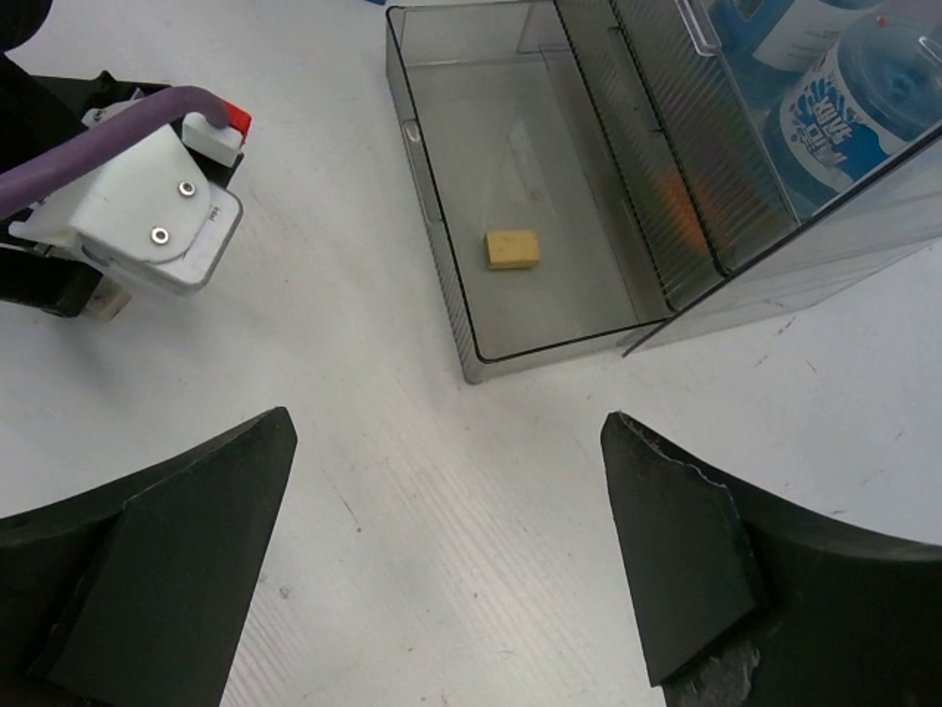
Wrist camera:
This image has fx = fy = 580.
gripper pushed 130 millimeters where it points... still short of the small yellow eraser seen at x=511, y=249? yes
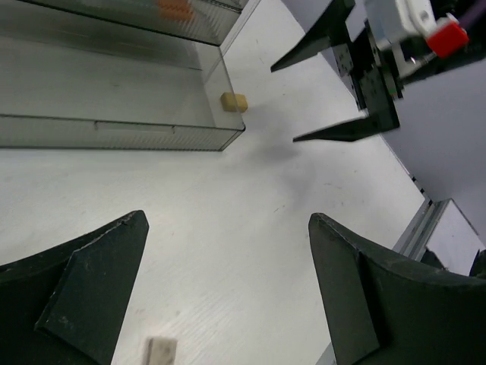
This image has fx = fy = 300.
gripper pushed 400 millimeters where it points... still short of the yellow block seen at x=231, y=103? no
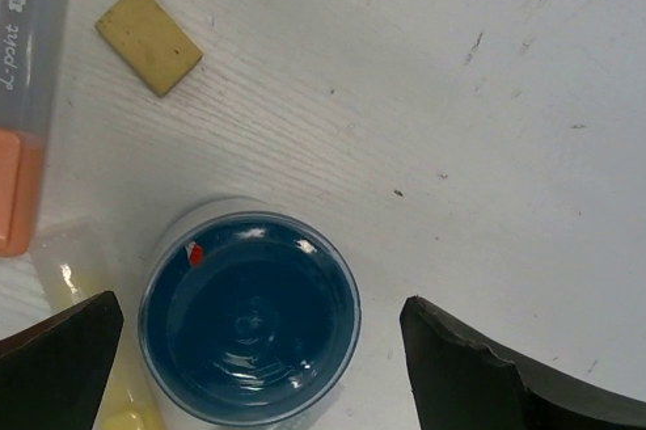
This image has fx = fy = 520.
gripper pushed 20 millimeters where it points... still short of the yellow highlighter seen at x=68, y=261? yes
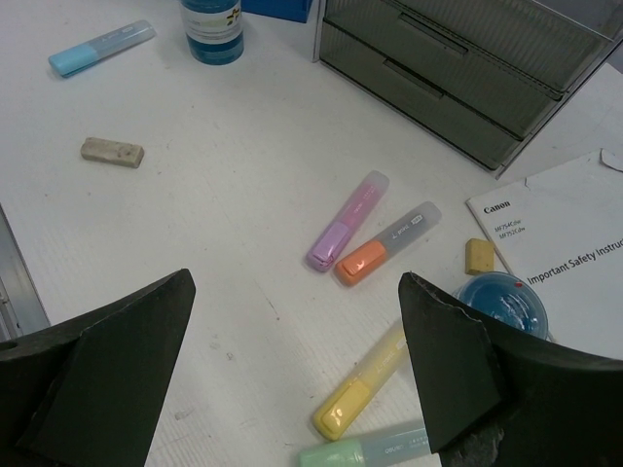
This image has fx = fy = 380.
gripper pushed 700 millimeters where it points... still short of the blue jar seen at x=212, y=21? no
